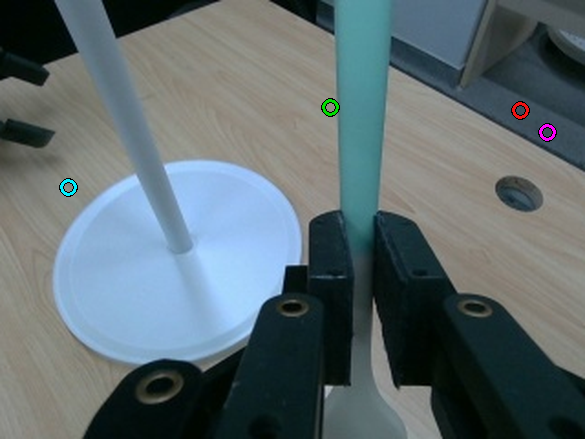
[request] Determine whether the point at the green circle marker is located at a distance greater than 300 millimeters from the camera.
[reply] yep
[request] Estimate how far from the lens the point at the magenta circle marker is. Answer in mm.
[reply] roughly 1353 millimeters
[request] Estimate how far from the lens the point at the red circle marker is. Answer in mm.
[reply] roughly 1430 millimeters
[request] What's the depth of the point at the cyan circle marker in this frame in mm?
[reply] roughly 413 millimeters
